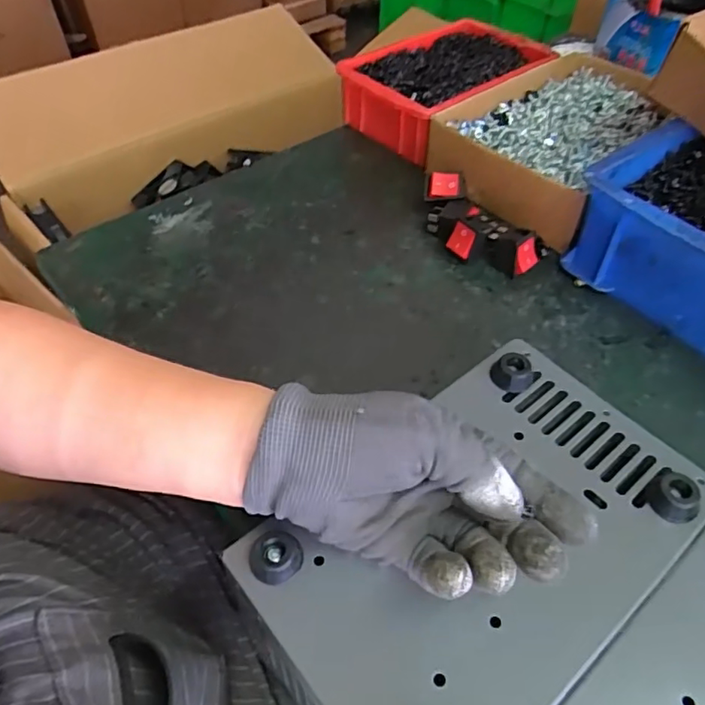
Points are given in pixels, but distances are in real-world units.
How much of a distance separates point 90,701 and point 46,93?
2.495ft

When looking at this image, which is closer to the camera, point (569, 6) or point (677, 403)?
point (677, 403)

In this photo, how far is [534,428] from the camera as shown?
339 mm

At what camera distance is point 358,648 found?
0.26 metres

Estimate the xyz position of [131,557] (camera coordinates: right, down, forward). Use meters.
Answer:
(-0.157, 0.146, 0.412)

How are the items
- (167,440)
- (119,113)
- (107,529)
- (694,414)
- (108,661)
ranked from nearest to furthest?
(167,440)
(108,661)
(694,414)
(107,529)
(119,113)

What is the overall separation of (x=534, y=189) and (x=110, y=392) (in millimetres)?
340

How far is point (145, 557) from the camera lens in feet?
1.36

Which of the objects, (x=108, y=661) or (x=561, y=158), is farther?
(x=561, y=158)

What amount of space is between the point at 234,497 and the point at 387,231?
0.926 ft

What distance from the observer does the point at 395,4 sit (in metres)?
1.17

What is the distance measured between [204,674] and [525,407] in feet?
0.84

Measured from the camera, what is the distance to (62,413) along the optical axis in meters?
0.27

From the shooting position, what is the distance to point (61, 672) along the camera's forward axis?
28.1cm

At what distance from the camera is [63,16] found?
2131 millimetres

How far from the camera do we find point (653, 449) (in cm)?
33.1

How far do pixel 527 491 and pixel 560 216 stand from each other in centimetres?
25.8

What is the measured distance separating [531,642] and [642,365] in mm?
210

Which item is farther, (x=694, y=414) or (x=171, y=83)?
(x=171, y=83)

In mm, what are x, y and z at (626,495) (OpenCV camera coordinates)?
(147, 77, 312)

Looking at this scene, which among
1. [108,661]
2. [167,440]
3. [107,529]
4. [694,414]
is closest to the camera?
[167,440]

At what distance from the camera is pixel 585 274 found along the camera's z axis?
0.43 metres

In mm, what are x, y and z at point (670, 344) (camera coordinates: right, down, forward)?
(220, -5, 400)
